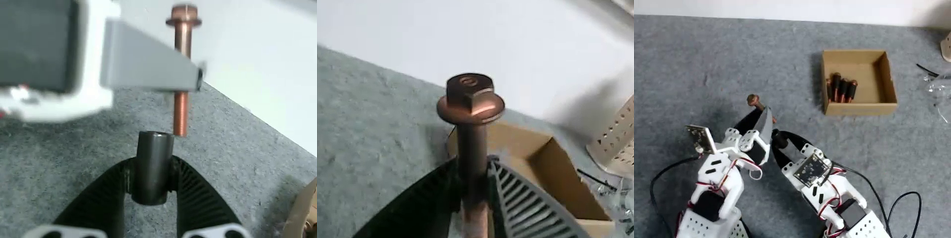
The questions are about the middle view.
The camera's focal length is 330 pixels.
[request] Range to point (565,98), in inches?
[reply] 24.3in.
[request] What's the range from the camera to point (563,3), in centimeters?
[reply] 49.5cm.
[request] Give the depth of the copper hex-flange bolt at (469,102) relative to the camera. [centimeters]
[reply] 9.3cm.
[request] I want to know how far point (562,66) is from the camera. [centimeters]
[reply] 56.9cm.
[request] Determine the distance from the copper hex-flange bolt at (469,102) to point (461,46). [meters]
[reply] 0.412m.
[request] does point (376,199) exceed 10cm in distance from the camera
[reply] Yes.
